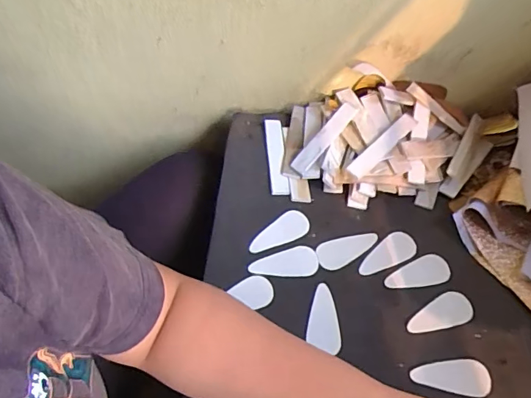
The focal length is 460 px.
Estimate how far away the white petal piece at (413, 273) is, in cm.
47.5
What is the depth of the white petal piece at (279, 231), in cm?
49.0
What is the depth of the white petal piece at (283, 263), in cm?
46.9
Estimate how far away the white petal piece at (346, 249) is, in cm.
48.6
